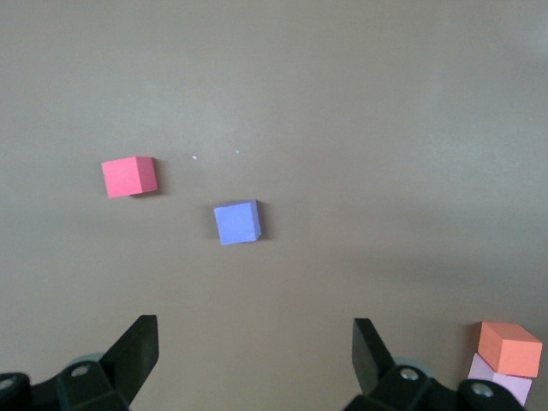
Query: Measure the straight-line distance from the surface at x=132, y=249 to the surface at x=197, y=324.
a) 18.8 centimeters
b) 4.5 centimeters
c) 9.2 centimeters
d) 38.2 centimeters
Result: a
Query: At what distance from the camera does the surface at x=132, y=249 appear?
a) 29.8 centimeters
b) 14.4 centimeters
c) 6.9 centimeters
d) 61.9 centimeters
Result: d
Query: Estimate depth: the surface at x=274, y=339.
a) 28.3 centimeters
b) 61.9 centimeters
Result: b
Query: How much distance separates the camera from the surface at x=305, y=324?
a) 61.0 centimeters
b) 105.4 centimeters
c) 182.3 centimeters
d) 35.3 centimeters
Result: a
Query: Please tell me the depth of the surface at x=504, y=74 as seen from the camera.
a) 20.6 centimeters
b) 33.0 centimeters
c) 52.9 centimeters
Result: c
